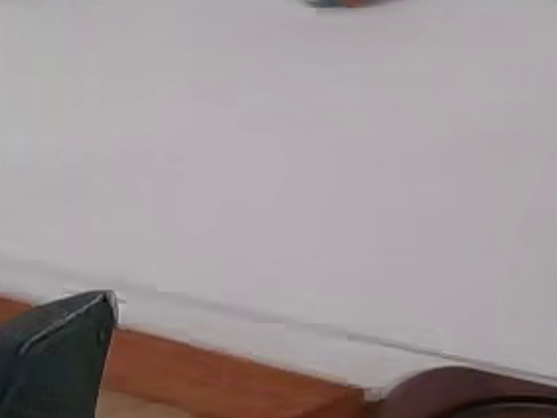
What's the distance to pixel column 214, row 278 from the camera position? Answer: 25.2 centimeters
Range to pixel column 121, row 280? Answer: 25.7 centimeters
what is distance between pixel column 121, row 280 and pixel column 475, row 397 Answer: 12.3 centimeters
Identify whichever of pixel column 68, row 263 and pixel column 484, row 403 lies farther from the camera. Answer: pixel column 68, row 263
depth of pixel column 30, row 401 Answer: 7.4 centimeters
the depth at pixel column 38, row 383? Answer: 7.7 centimeters
